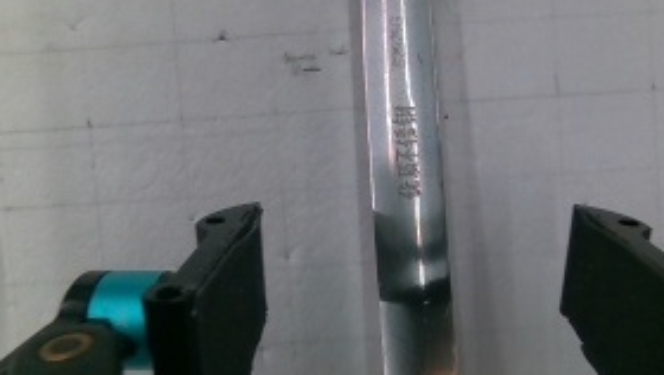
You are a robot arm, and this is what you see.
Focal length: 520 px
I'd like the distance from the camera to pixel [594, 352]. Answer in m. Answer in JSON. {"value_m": 0.086}
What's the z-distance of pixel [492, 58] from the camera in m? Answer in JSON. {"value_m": 0.128}
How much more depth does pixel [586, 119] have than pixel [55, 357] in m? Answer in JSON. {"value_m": 0.063}
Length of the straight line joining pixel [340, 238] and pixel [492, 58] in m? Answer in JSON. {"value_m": 0.059}
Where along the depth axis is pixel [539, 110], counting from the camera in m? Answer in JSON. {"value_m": 0.128}
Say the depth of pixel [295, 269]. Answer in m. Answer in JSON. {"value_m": 0.132}
